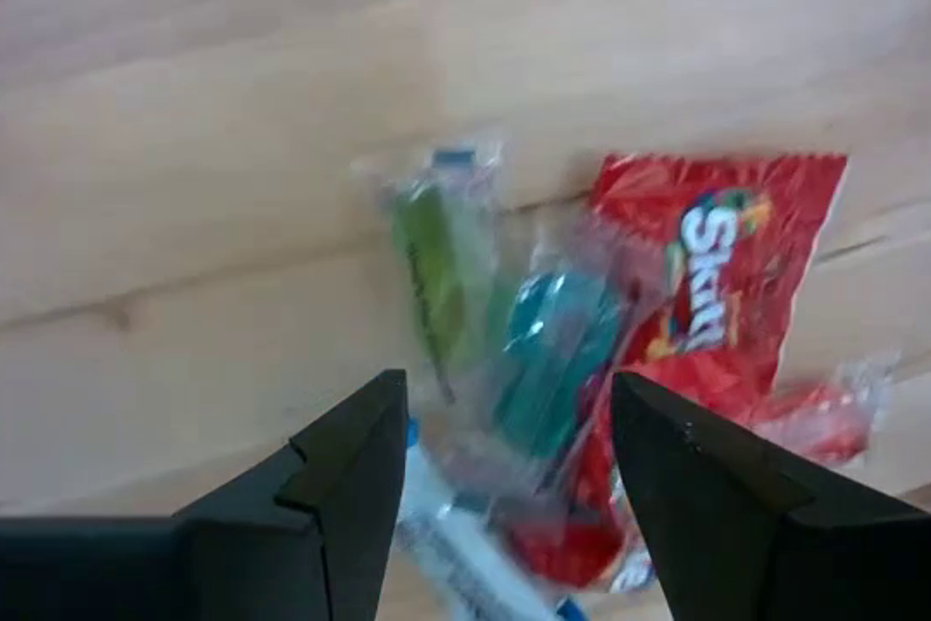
<question>How much should the hand move in the plane normal to the approach direction to point right at the teal candy near <564, 321>, in mm?</question>
<answer>11 millimeters to the right, then 8 millimeters up</answer>
